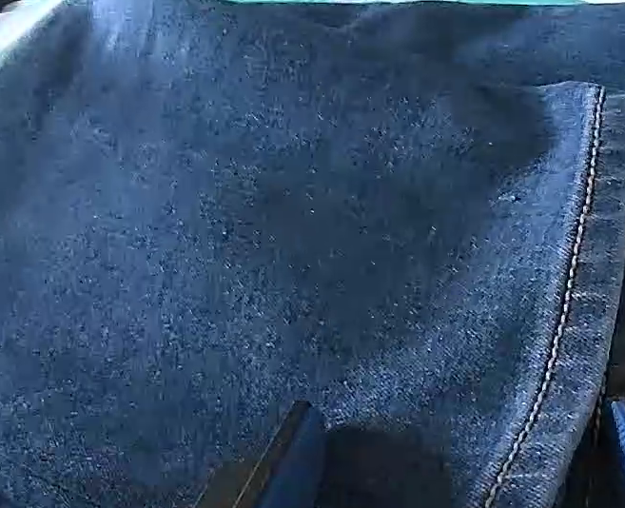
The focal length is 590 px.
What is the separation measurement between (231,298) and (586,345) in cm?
8.3

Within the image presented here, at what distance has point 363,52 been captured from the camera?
18.0cm

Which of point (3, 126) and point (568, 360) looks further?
point (3, 126)

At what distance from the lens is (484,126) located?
15.2 cm

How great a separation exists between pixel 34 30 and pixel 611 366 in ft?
0.853

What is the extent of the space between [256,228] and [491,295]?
0.063m

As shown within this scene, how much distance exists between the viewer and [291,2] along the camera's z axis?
0.845 feet

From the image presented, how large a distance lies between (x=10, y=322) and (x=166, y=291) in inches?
2.20

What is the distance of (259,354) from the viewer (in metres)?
0.133

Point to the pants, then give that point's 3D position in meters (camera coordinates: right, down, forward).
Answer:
(296, 249), at (-0.004, -0.001, 0.146)

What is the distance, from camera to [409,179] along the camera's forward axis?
149 millimetres

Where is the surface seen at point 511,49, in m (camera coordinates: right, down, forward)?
(0.067, -0.073, 0.190)

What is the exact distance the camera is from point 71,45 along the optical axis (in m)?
0.223

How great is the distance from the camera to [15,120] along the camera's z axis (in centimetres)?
20.9

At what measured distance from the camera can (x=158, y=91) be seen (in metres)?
0.192

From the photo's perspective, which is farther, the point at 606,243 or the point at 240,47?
the point at 240,47

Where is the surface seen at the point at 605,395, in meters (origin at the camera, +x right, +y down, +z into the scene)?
(0.059, 0.029, 0.107)

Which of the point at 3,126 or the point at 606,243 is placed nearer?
the point at 606,243
